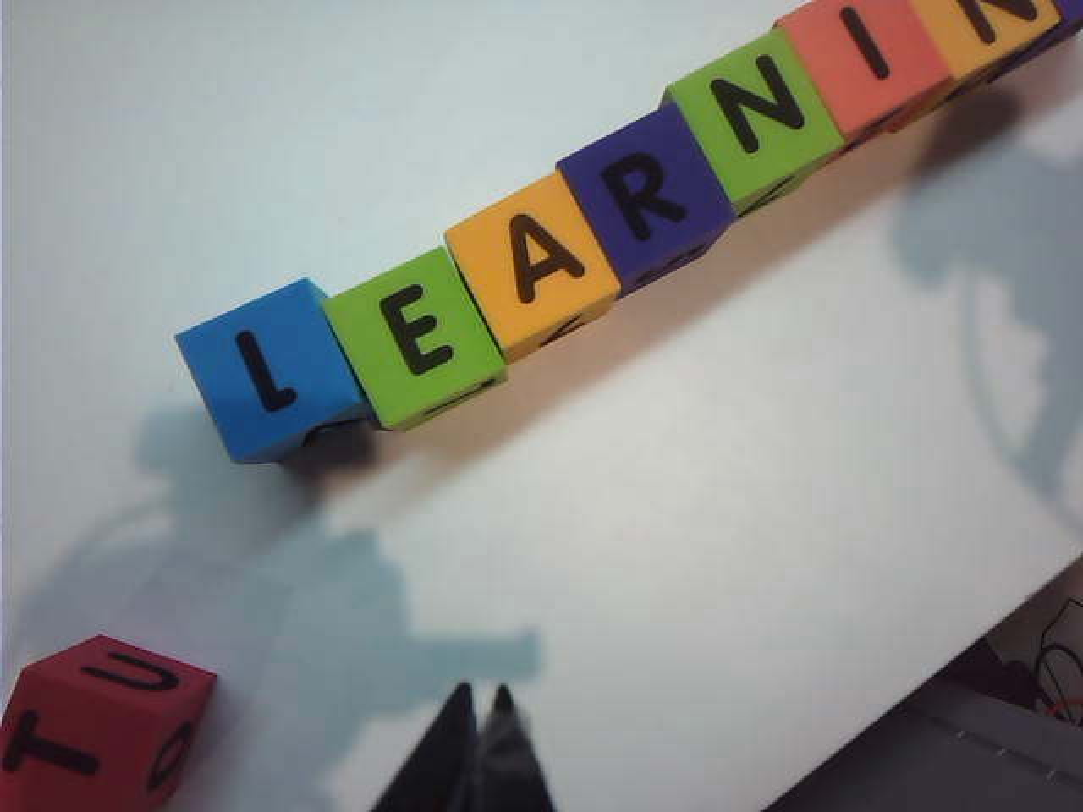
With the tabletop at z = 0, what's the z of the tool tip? The tips are 22.9 cm up.
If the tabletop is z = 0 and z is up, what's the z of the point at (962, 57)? It's 5.0 cm up.
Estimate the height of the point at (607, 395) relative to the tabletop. Its height is 0.0 cm.
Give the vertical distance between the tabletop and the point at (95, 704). It's 5.1 cm up.
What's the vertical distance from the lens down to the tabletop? It's 32.7 cm up.
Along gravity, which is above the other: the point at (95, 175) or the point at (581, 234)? It's the point at (581, 234).
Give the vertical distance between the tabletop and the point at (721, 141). It's 5.0 cm up.
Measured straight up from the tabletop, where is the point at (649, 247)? Its height is 5.1 cm.
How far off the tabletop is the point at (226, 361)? Its height is 5.3 cm.
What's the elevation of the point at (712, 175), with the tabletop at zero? Its height is 5.1 cm.
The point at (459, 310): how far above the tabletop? It's 5.2 cm up.
